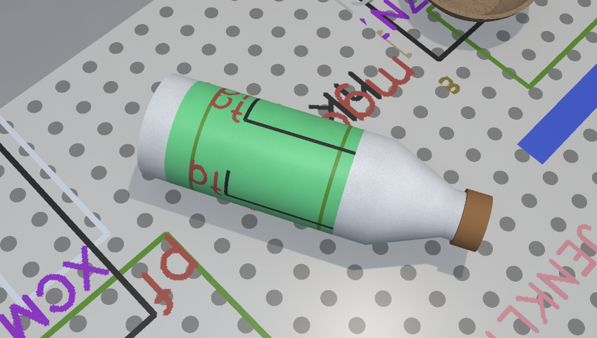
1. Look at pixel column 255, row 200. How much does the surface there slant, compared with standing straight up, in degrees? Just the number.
11
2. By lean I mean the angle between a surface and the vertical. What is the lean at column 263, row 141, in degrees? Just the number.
78
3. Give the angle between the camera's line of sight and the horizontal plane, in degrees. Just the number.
64
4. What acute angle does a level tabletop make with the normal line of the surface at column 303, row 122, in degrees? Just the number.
65
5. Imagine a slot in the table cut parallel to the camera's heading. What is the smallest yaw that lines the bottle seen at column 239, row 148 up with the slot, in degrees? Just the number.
75
